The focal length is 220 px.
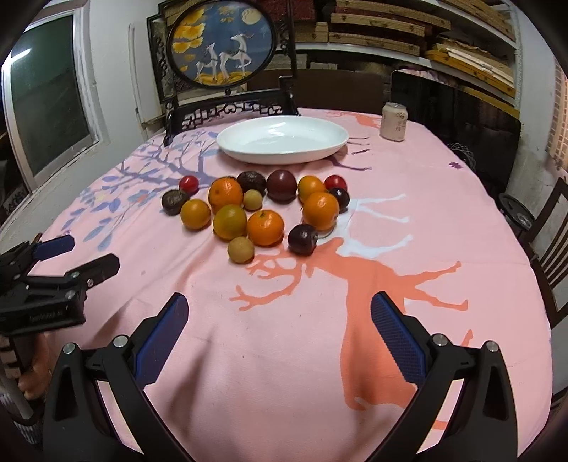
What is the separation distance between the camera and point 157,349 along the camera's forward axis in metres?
0.069

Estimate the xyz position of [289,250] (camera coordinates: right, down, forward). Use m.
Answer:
(0.008, 0.019, 0.218)

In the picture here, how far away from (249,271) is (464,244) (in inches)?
10.24

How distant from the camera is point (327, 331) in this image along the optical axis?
15.3 cm

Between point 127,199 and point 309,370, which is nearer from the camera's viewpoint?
point 309,370

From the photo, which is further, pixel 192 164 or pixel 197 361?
pixel 192 164

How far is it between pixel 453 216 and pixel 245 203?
0.288m

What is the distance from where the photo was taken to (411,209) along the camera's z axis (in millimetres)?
253

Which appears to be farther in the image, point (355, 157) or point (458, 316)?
point (355, 157)

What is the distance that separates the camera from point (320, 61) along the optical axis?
1.005 metres

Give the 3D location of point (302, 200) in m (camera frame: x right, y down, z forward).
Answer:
(0.026, -0.038, 0.262)

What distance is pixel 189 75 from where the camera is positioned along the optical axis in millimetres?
453

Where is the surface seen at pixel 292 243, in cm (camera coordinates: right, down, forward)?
(1.1, 1.1, 20.6)

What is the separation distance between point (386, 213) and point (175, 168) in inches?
14.85

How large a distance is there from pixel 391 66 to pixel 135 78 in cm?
165.2

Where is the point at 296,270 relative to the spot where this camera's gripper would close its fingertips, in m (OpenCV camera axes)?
(0.013, -0.001, 0.068)

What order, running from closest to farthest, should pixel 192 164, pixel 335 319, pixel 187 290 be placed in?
pixel 335 319 → pixel 187 290 → pixel 192 164

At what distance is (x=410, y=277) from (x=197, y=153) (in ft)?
1.444

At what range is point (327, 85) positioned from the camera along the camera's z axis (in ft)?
3.375

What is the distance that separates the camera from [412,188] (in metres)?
0.289

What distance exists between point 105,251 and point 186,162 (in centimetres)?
24.2

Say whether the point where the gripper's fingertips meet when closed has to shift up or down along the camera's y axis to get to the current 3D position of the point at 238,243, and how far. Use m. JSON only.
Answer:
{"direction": "up", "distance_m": 0.026}

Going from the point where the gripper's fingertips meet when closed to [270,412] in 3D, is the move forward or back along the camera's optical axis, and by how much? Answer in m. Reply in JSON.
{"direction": "back", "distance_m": 0.020}

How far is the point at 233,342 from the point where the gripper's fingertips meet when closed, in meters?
0.063

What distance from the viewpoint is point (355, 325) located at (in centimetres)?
15.5

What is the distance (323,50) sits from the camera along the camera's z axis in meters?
0.920

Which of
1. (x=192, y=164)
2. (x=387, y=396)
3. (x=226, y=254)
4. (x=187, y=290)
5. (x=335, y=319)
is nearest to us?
(x=387, y=396)
